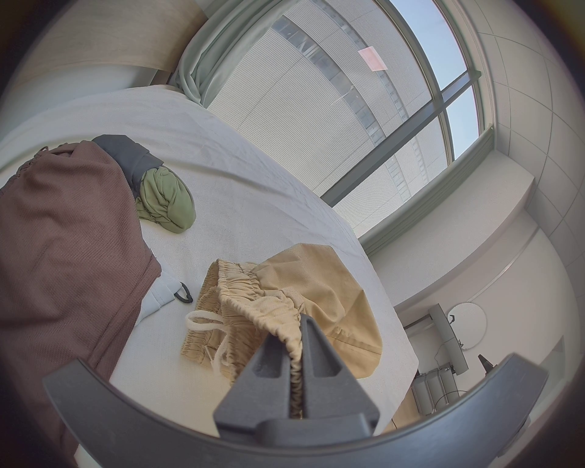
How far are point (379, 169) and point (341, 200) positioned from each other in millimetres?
492

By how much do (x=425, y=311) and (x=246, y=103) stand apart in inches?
129.06

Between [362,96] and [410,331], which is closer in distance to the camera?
[362,96]

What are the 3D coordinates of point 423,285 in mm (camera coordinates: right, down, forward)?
(1562, 613, 1481)

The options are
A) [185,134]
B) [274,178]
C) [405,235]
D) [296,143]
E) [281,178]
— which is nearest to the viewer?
[185,134]

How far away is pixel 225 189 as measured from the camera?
409 mm

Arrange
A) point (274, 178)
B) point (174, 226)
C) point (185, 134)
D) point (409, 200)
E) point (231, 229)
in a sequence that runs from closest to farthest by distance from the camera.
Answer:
point (174, 226) < point (231, 229) < point (185, 134) < point (274, 178) < point (409, 200)

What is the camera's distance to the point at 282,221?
545 millimetres

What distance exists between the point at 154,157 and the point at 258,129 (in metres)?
1.015

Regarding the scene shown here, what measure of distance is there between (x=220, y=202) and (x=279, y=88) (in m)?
1.053

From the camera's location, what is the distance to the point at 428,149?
4.106ft

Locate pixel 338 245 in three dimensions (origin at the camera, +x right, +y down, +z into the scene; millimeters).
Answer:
(256, 62, 858)

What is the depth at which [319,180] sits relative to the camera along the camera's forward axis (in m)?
1.465

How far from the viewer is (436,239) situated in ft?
5.015

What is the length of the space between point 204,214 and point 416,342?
3.093m

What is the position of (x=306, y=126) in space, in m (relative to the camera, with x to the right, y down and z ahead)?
(0.108, -0.844, 1.087)

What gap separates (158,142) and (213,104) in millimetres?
853

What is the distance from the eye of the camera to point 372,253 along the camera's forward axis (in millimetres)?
2020

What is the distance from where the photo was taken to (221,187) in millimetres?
400

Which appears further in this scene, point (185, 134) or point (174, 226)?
point (185, 134)

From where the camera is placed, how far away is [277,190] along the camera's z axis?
2.264 feet

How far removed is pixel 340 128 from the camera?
1.142 meters

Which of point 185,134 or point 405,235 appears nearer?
point 185,134
